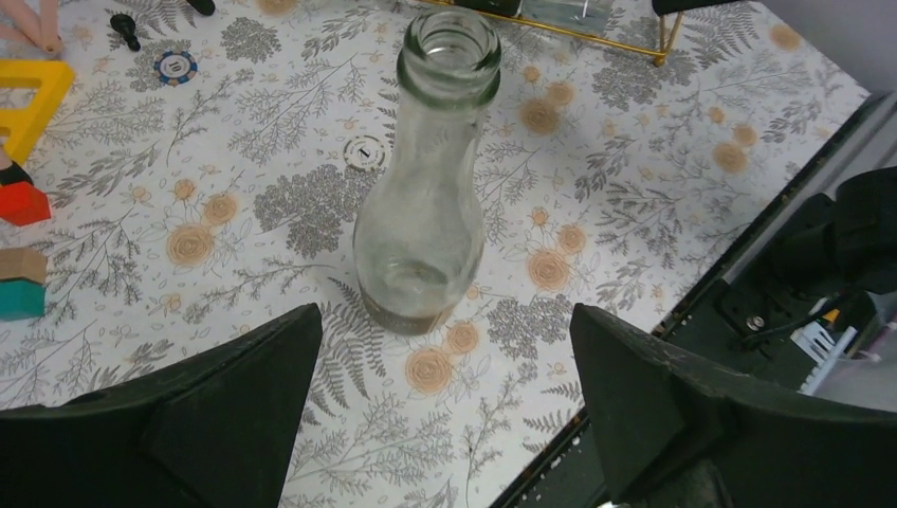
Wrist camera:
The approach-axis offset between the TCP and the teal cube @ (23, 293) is 0.121m.
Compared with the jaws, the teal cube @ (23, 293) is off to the left.
